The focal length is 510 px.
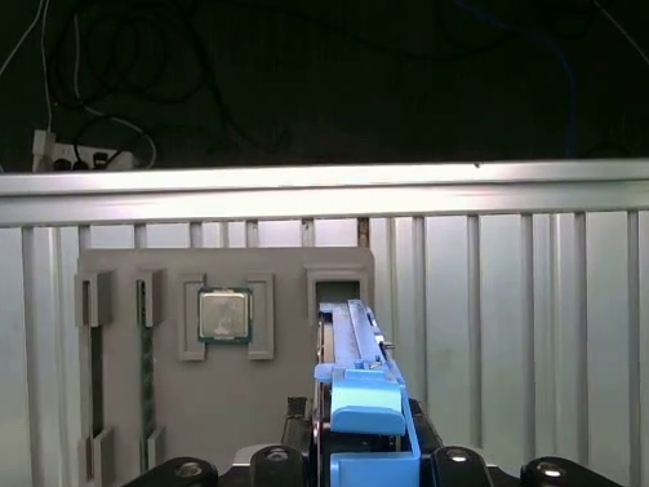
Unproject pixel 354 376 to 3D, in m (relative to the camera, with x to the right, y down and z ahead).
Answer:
(0.008, 0.035, 0.136)

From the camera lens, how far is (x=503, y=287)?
37.4cm

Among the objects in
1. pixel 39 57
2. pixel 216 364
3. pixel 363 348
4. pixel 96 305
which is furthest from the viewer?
pixel 39 57

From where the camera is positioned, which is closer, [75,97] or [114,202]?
[114,202]

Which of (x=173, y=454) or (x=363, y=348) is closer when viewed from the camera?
(x=363, y=348)

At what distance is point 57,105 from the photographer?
1190 millimetres

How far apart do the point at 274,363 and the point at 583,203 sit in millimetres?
253

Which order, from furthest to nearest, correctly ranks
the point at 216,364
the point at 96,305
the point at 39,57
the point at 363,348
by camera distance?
the point at 39,57, the point at 216,364, the point at 96,305, the point at 363,348

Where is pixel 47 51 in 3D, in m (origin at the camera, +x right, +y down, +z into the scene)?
(-0.656, -0.455, 1.184)

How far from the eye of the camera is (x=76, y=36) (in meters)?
1.183

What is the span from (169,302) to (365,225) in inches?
5.83

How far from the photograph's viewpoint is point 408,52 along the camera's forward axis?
1191 mm

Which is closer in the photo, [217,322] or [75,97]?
[217,322]

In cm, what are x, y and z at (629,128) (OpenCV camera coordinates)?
(74.2, -27.9, 121.5)

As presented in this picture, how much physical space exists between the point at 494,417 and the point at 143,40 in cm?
114.8

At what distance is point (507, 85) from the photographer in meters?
1.201

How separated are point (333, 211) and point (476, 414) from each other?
18.3 centimetres

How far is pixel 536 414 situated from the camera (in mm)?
380

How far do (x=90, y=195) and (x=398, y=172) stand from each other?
220 millimetres

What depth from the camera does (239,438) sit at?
36.6 centimetres

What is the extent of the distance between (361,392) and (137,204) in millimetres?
283

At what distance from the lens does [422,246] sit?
0.371 m

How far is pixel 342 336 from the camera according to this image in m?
0.180
